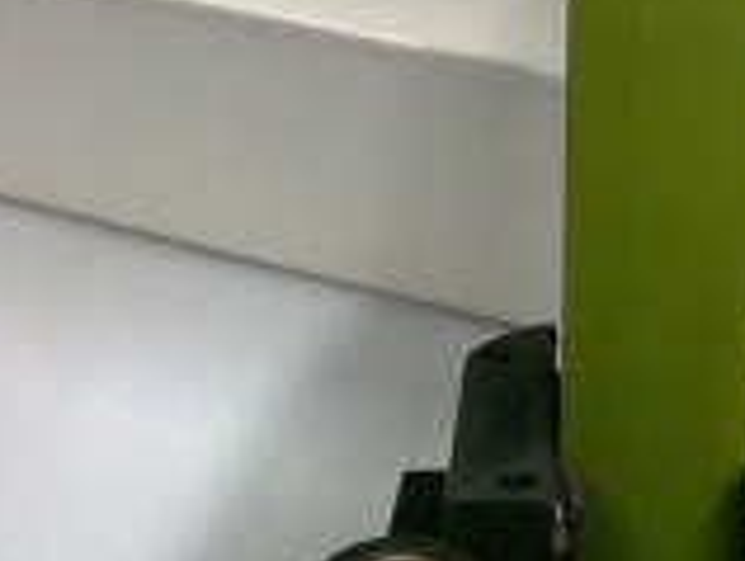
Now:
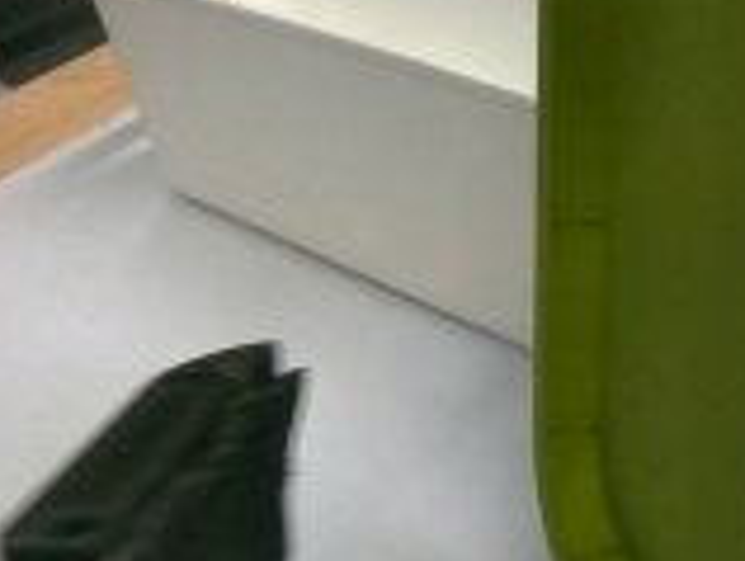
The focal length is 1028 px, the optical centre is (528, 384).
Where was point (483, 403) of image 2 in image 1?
[303, 342]
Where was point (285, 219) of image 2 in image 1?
[52, 186]
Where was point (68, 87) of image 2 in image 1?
out of view
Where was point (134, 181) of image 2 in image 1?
out of view
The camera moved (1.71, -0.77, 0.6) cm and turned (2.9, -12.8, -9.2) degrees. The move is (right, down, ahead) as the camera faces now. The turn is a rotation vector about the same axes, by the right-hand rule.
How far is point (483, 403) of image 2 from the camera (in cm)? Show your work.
Match in image 1: (303, 342)
Lens distortion: small
Without the rotation = (303, 342) rotated by (-2.9, 12.8, 9.2) degrees = (541, 378)
Shift in x = 541 - 483 = 58 px
Pixels from centre = 541 - 528 = 13 px
Depth = (focal length × move right - pixels from centre × move ahead) / shift = (1028 × 1.71 - 13 × 0.6) / 58 = (1757.88 - 7.8) / 58 = 1750.08 / 58 = 30.2 cm
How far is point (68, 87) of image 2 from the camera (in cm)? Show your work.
Match in image 1: out of view, so can't triangulate
Depth ≈ 50.1 cm
